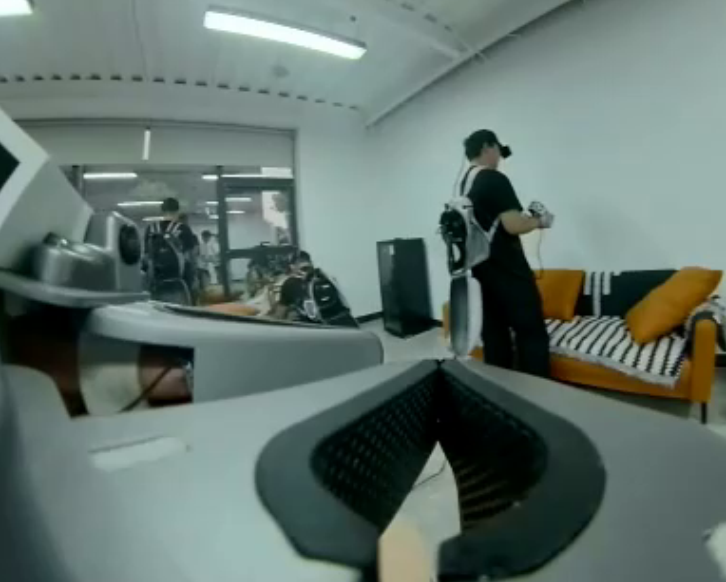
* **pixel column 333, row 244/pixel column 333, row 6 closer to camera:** pixel column 333, row 6
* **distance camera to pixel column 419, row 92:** 2.55 m
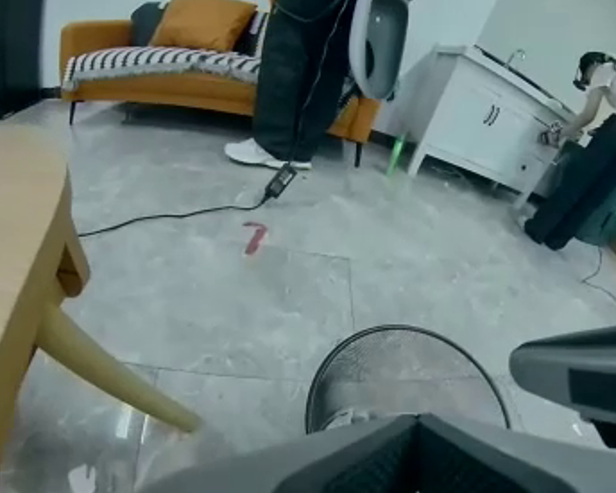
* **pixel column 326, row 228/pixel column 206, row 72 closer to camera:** pixel column 326, row 228
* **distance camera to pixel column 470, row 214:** 1.25 m
